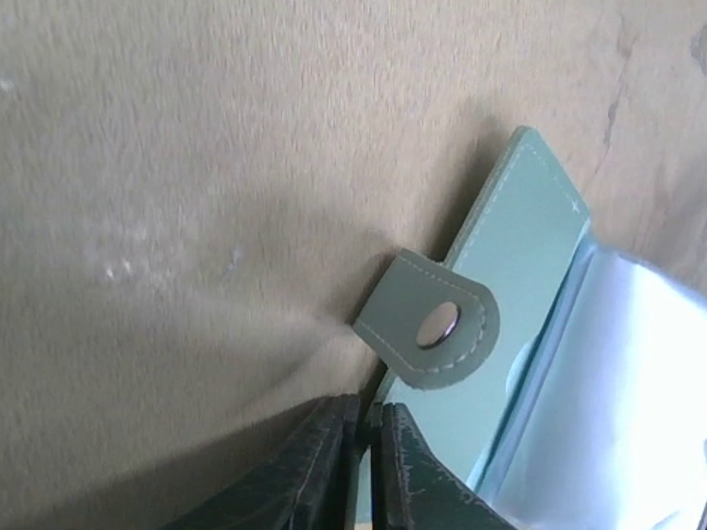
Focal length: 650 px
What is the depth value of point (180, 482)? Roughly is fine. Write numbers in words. Twelve centimetres.
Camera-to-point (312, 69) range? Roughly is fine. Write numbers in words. Twelve centimetres.
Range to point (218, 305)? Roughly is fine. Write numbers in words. Twelve centimetres.
